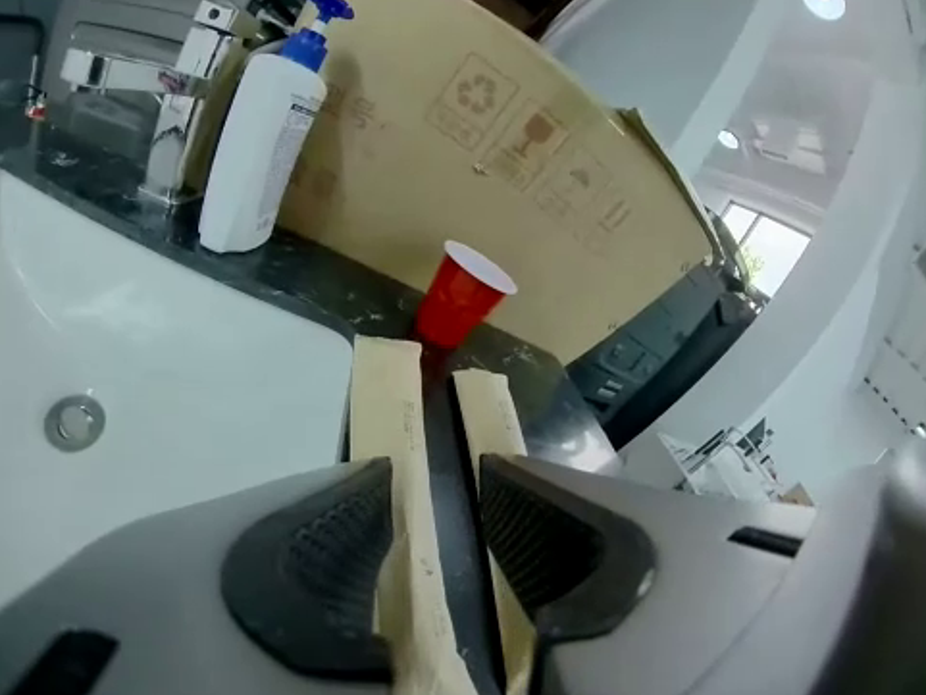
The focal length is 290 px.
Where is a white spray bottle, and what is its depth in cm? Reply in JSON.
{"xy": [251, 151], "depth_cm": 17.0}
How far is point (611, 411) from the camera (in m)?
0.99
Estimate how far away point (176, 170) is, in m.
0.19
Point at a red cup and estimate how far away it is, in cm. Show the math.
Location: (463, 299)
Endpoints: (428, 287), (488, 313)
Span in the image = √((488 − 428)² + (313 − 287)²) = 65 px
Physical span ≈ 5.5 cm
Distance from the camera = focal length × physical span ÷ span in the image = 290 × 5.5 ÷ 65 = 24.5 cm
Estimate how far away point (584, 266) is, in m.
0.31
